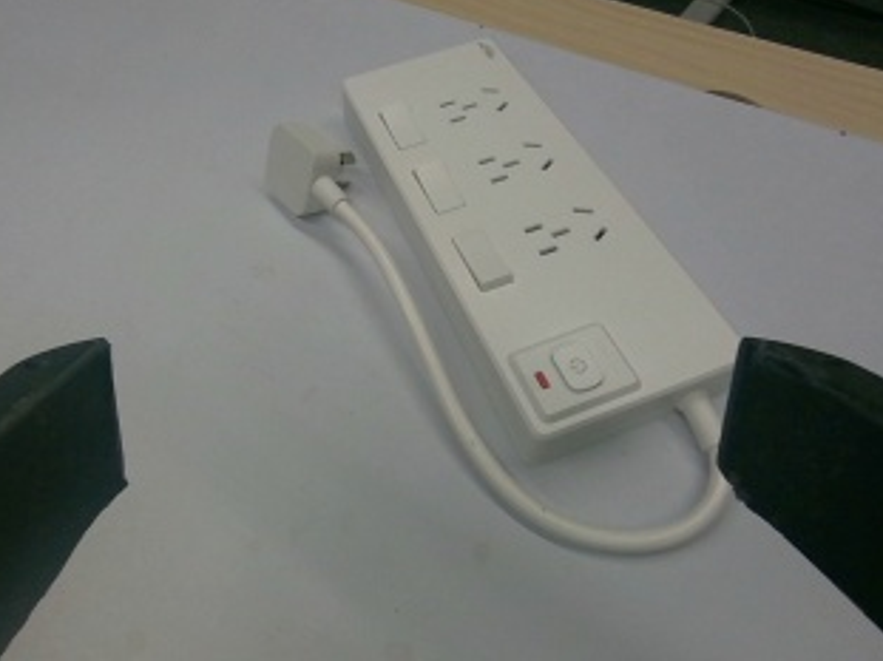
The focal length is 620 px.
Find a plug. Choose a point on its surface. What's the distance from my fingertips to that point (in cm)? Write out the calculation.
Where the fingertips would meet: pixel (408, 355), depth ≈ 11.2 cm
Plug: pixel (302, 163), depth ≈ 28.4 cm
Forward = object depth − fingertip depth = 28.4 − 11.2 = 17.2 cm
Right of the fingertips ≈ -3.5 cm
Down from the fingertips ≈ -7.9 cm
Distance = √(forward² + right² + down²) = √(17.2² + (-3.5)² + (-7.9)²) = 19.2 cm
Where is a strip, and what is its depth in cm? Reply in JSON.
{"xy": [532, 248], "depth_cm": 25.0}
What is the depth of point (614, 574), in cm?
20.5
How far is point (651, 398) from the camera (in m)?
0.21
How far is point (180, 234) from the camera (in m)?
0.31
